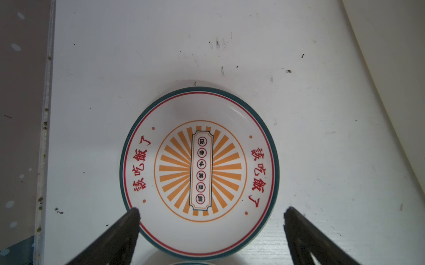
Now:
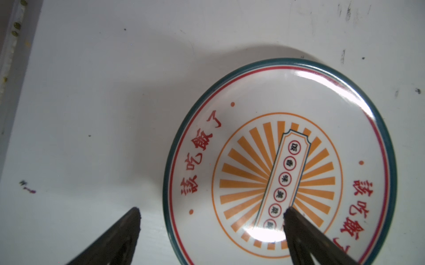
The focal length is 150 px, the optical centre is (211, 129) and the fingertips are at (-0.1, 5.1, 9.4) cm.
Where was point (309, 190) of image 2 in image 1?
[222, 167]
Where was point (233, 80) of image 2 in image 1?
[148, 113]
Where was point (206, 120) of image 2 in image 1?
[139, 143]
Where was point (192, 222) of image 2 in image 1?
[146, 207]
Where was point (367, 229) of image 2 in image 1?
[267, 182]
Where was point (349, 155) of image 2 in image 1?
[242, 134]
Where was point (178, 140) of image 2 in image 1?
[123, 159]
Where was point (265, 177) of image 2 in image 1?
[188, 166]
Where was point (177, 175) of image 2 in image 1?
[129, 180]
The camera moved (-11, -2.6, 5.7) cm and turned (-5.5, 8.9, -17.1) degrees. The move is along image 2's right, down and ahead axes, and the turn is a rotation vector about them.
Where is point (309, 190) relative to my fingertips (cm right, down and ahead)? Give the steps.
Same point in image 1: (222, 167)
Lens distortion: small
Corrected for the turn = (222, 167) rotated by (5.5, -8.9, 17.1) degrees = (190, 150)
Parallax in x = 190 - 309 = -119 px
Pixels from centre = 190 - 211 = -21 px
Depth = (focal length * move right - pixels from centre * move ahead) / parallax = (150 * (-11) - (-21) * 5.7) / (-119) = (-1650 - (-119.7)) / (-119) = -1530.3 / (-119) = 12.9 cm
Right of the camera: about 8.5 cm
Down from the camera: about 5.0 cm
From the fingertips = (right, down, depth) - fingertips = (8.5, 5.0, 12.9) - (-0.1, 5.1, 9.4) = (8.6, -0.1, 3.5) cm
Between the fingers? no
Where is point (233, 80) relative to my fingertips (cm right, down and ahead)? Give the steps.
Same point in image 1: (148, 113)
Lens distortion: small
Corrected for the turn = (148, 113) rotated by (5.5, -8.9, 17.1) degrees = (128, 73)
Parallax in x = 128 - 233 = -105 px
Pixels from centre = 128 - 211 = -83 px
Depth = (focal length * move right - pixels from centre * move ahead) / parallax = (150 * (-11) - (-83) * 5.7) / (-105) = (-1650 - (-473.1)) / (-105) = -1176.9 / (-105) = 11.2 cm
Right of the camera: about 1.6 cm
Down from the camera: about -3.4 cm
From the fingertips = (right, down, depth) - fingertips = (1.6, -3.4, 11.2) - (-0.1, 5.1, 9.4) = (1.7, -8.5, 1.8) cm
Between the fingers? no
